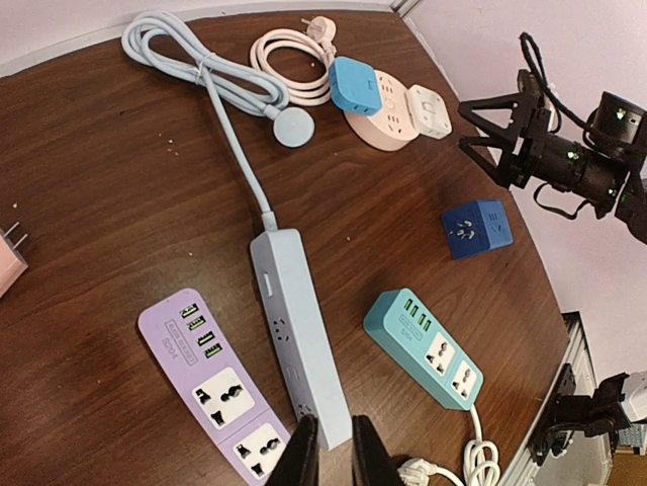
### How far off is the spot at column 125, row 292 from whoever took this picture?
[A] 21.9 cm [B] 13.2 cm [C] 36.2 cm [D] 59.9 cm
[A] 21.9 cm

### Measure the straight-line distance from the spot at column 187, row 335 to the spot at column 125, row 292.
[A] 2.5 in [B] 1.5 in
[A] 2.5 in

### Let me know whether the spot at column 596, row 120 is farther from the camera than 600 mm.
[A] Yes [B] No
[B] No

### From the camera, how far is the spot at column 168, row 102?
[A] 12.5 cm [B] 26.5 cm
[B] 26.5 cm

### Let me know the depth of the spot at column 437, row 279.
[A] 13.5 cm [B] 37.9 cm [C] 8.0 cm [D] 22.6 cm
[B] 37.9 cm

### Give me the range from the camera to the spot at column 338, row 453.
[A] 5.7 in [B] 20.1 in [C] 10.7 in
[C] 10.7 in

